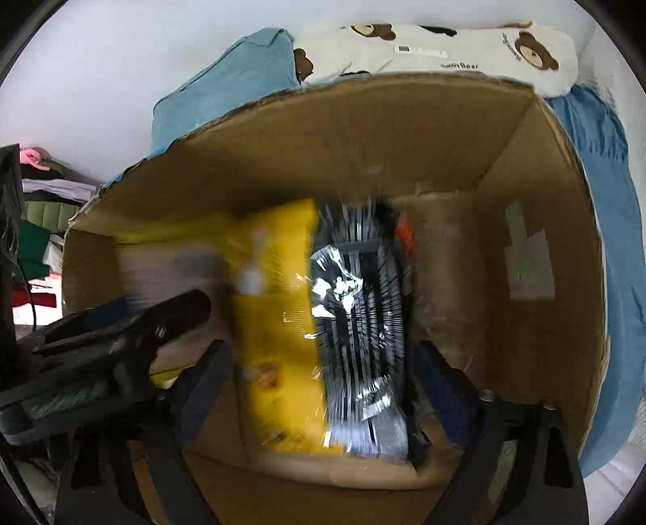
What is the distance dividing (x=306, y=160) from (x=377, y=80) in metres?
0.066

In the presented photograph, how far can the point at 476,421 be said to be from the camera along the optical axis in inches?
2.19

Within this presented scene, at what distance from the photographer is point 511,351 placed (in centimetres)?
11.9

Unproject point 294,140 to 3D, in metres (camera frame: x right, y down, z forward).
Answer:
(-0.013, -0.069, 0.117)

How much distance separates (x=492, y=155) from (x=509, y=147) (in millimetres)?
18

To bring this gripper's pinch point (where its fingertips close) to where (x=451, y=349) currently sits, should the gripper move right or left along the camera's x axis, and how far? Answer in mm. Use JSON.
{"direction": "right", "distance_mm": 97}

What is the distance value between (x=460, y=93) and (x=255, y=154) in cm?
11.1

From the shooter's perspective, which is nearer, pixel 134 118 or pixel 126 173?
pixel 126 173

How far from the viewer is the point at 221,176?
14.2 cm

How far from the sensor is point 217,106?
538mm

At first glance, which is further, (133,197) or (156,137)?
(156,137)

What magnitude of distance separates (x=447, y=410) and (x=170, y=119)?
0.952m

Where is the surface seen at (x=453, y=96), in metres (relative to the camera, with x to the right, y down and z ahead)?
(0.060, -0.080, 0.080)

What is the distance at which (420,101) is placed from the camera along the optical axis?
0.087 m

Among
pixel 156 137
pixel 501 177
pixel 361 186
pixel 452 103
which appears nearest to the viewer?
pixel 452 103

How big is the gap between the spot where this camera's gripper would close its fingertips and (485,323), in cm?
12.6

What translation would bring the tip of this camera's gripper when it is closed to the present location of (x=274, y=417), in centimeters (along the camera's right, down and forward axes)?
(-3.2, 6.2, 2.0)

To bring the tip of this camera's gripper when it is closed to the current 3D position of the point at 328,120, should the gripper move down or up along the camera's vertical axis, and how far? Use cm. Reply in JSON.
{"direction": "up", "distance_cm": 10.9}

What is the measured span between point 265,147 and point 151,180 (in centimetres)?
8.3

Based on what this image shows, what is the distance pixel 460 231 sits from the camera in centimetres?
16.9

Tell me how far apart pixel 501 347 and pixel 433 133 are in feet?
0.464

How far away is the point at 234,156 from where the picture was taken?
12.5 centimetres

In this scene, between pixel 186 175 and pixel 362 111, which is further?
pixel 186 175

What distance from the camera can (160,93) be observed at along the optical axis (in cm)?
62.5

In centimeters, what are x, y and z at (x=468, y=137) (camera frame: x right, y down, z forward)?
(8.2, -7.5, 10.5)

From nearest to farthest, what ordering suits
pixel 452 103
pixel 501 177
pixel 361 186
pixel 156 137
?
pixel 452 103 < pixel 501 177 < pixel 361 186 < pixel 156 137

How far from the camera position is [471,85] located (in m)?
0.071
